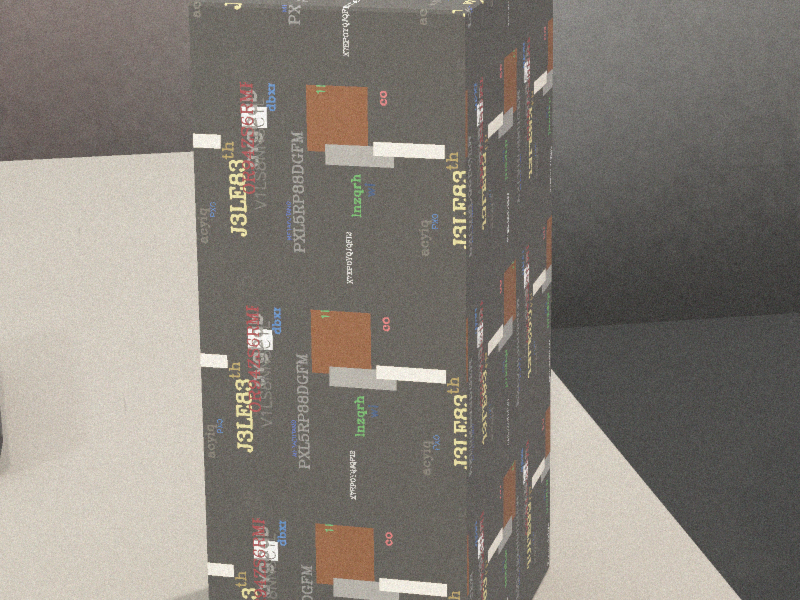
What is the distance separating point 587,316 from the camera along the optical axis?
368.5cm

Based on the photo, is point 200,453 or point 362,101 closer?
point 362,101

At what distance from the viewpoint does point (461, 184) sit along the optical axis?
55.7 centimetres

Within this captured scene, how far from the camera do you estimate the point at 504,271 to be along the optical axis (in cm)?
60.4

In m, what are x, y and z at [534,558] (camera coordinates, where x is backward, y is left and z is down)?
(-0.664, -0.036, 0.069)

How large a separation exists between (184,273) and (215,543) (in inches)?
15.70

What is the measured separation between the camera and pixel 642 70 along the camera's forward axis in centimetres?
359.8

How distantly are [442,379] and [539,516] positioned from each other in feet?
0.354

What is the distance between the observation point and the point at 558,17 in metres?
3.553

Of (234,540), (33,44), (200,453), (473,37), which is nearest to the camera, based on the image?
(473,37)

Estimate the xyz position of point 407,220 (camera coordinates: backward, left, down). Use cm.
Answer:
(-56.3, -0.2, -1.8)

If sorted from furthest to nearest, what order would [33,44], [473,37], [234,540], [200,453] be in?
[33,44] → [200,453] → [234,540] → [473,37]

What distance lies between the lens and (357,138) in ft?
1.840

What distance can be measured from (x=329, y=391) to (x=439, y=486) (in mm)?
34

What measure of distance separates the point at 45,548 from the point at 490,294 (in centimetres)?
18.3

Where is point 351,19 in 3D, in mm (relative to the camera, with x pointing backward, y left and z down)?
(-553, 11, -63)

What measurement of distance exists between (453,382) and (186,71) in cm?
293.9

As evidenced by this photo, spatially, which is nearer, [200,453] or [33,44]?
[200,453]

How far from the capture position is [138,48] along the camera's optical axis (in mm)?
3452

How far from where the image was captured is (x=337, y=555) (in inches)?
23.24

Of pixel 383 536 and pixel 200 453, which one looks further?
pixel 200 453

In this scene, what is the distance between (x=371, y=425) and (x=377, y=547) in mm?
30

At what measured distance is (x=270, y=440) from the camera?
23.09 inches
